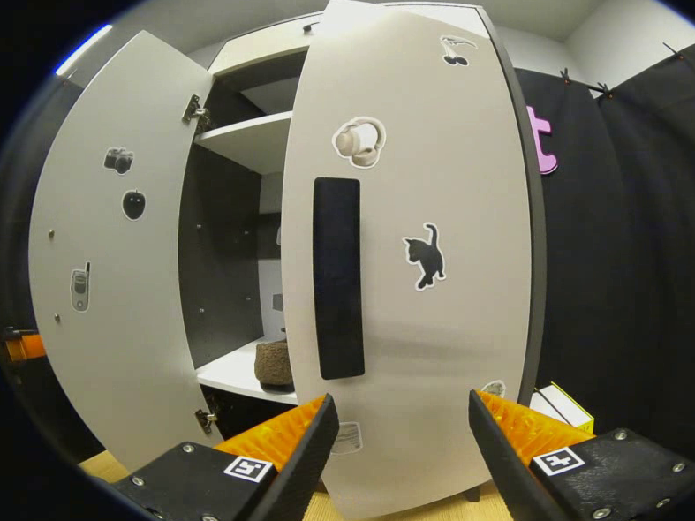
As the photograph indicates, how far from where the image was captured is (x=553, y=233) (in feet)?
2.139

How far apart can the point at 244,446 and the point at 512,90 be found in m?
0.439

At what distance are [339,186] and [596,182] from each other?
938 mm

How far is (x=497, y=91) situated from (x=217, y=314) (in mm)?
647

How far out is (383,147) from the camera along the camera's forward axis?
24.7 centimetres

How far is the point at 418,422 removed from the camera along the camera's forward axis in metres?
0.242

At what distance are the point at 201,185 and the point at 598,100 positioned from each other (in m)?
1.439

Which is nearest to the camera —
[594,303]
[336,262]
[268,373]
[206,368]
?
[336,262]

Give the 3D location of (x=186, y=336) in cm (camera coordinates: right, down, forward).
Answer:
(-30.2, 15.2, 44.3)

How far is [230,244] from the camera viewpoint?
59.9cm

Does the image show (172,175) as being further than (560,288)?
No

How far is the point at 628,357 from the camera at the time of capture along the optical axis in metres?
0.540

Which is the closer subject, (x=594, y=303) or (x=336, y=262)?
(x=336, y=262)

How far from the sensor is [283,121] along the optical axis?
409mm

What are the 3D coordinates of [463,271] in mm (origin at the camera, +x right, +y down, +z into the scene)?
(103, 11, 238)

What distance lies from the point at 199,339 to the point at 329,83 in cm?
52.1

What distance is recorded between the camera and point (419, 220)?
0.795ft

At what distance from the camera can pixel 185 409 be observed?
37.6 centimetres

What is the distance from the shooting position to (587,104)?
0.642m

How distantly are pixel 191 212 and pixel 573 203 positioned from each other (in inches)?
39.26

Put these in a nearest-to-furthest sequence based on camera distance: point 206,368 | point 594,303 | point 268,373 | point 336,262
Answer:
point 336,262, point 268,373, point 206,368, point 594,303

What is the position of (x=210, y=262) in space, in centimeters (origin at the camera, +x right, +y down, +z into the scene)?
(-28.2, 0.4, 53.0)
